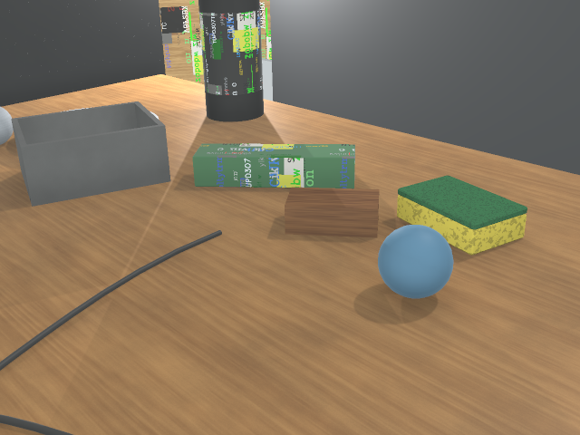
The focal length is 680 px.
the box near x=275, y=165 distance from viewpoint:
744mm
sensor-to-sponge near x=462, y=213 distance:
605mm
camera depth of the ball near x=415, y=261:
501mm
